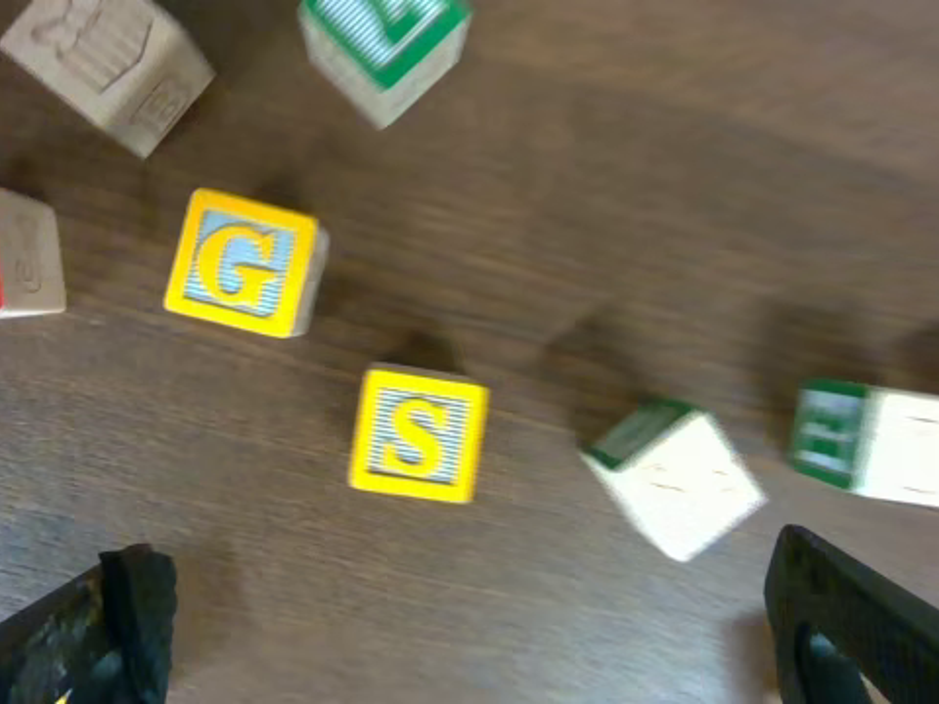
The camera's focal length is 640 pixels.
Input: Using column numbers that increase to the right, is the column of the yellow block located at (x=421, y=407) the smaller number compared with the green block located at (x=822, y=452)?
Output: Yes.
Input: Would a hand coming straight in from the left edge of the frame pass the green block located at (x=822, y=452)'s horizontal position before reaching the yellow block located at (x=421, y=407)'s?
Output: No.
